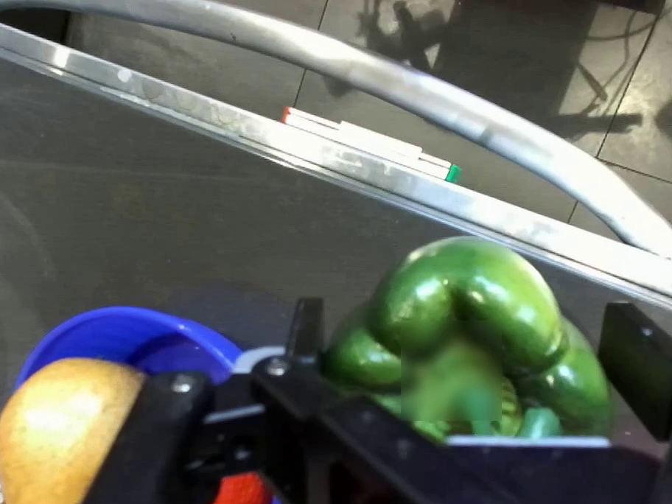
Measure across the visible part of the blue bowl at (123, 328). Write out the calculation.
Real size: about 8.9 cm
Opposite edges: (34, 348), (233, 344)
Apparent size = sqrt((233 - 34)^2 + (348 - 344)^2) = 199 px
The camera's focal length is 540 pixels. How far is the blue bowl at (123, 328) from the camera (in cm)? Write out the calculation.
Depth = focal length * real size / apparent size = 540 * 8.9 / 199 = 24.2 cm
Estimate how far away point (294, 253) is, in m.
0.249
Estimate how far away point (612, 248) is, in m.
0.251
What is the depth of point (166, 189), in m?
0.263
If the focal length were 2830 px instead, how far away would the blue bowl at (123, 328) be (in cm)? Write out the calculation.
Depth = focal length * real size / apparent size = 2830 * 8.9 / 199 = 126.6 cm
